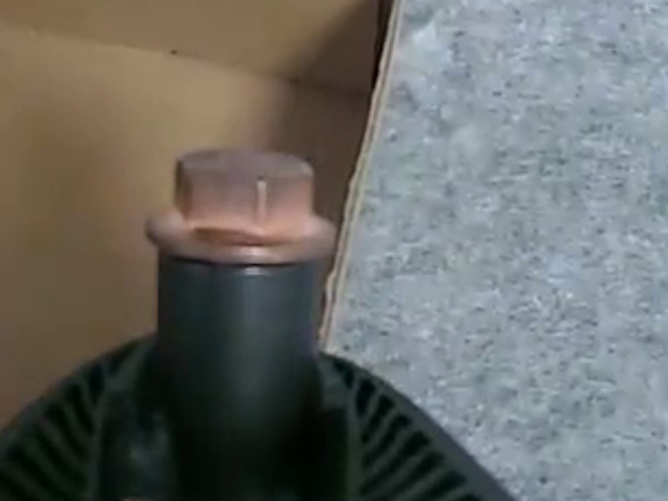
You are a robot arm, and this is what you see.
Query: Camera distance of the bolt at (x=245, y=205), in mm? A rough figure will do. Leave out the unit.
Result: 103
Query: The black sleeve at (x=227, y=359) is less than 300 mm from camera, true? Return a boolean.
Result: true
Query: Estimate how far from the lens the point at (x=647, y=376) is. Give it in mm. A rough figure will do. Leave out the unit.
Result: 206
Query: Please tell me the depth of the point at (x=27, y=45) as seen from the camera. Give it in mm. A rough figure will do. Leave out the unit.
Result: 238
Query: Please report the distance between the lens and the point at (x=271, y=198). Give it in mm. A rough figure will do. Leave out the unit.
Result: 104
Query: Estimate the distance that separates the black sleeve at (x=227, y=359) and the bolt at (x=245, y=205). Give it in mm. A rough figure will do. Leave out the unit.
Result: 17
